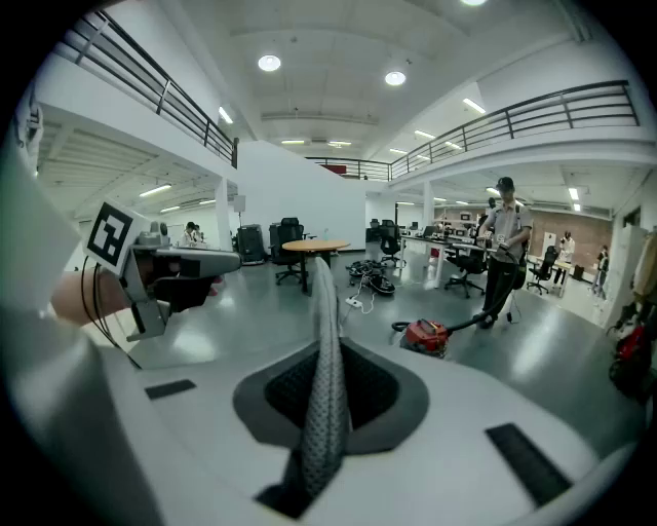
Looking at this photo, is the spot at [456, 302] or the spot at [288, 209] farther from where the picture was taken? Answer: the spot at [288, 209]
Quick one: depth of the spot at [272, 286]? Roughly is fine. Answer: 2.6 m
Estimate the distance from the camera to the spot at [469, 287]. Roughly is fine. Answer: 2.2 m
